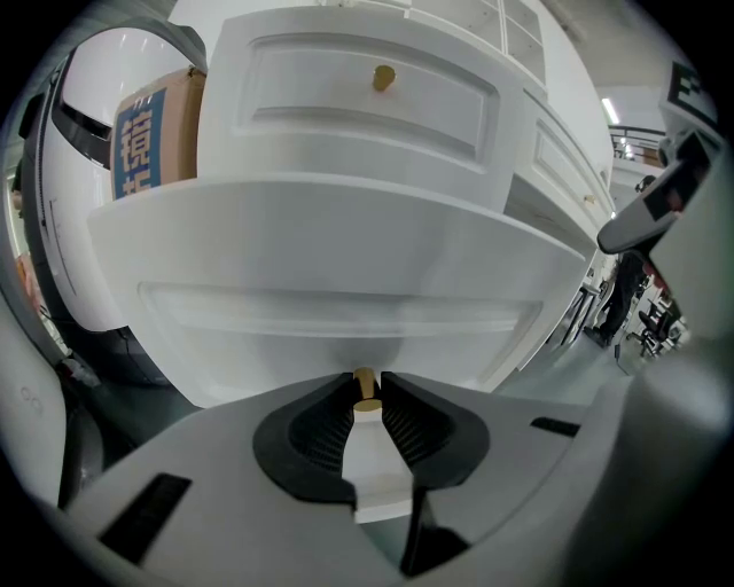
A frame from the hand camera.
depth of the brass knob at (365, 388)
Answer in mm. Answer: approximately 101 millimetres
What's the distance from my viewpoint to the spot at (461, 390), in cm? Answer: approximately 6.8 centimetres
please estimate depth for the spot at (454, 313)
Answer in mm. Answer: approximately 105 millimetres
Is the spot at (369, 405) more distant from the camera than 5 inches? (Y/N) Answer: N
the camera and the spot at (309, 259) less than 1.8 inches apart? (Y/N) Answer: N
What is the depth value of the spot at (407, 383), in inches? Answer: approximately 3.4 inches
